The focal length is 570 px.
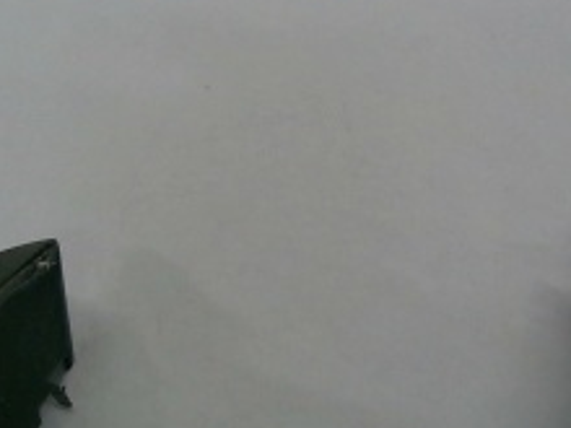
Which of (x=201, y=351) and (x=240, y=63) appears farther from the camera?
(x=240, y=63)

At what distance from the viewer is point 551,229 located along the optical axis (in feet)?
0.366

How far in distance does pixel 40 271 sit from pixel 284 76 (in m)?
0.073

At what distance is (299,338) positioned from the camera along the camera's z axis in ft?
0.333

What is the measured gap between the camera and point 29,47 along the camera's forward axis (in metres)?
0.133

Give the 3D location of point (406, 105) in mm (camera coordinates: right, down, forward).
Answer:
(27, -24, 125)

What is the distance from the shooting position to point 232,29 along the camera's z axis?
0.136 metres

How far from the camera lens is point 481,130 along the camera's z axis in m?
0.122

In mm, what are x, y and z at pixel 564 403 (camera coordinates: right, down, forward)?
(48, 33, 96)

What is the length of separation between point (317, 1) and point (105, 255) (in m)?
0.080

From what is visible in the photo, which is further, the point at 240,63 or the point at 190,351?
the point at 240,63

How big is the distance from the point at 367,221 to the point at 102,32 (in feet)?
0.256

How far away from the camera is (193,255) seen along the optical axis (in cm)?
10.9

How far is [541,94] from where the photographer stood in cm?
12.7

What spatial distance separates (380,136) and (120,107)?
0.057 meters

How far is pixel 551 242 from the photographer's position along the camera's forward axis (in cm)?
11.0

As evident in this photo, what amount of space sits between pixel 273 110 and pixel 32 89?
0.054 meters

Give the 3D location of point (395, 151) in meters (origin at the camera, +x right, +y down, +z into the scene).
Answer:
(0.023, -0.013, 0.120)

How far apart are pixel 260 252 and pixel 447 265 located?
3.6 centimetres

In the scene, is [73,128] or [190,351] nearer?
[190,351]

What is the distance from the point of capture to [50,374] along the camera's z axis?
0.080 metres
